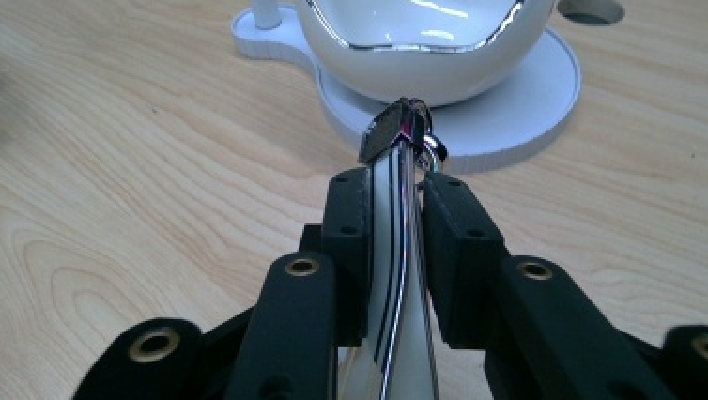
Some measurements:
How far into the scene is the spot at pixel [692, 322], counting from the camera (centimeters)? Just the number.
16.9
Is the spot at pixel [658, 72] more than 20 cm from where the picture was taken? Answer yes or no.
yes
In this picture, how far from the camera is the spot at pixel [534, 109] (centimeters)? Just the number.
23.3
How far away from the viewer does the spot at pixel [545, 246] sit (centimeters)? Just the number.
19.6
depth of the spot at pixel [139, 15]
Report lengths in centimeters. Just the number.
36.9
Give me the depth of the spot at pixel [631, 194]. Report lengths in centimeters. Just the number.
20.9
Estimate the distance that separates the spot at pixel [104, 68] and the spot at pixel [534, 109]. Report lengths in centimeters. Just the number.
31.9
